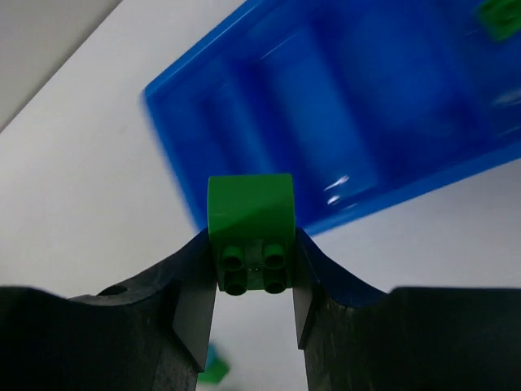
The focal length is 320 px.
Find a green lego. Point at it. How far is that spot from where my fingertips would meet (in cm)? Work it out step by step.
Where the fingertips would meet: at (255, 234), depth ≈ 14.9 cm
Green lego: at (250, 207), depth ≈ 12.2 cm
Ahead = object depth - fingertip depth = 12.2 - 14.9 = -2.7 cm
Right of the fingertips ≈ -0.1 cm
Down from the fingertips ≈ -1.4 cm
Total distance = √(ahead² + right² + down²) = √((-2.7)² + (-0.1)² + (-1.4)²) = 3.0 cm
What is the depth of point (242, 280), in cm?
12.9
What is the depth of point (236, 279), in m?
0.129
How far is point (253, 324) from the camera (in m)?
0.409
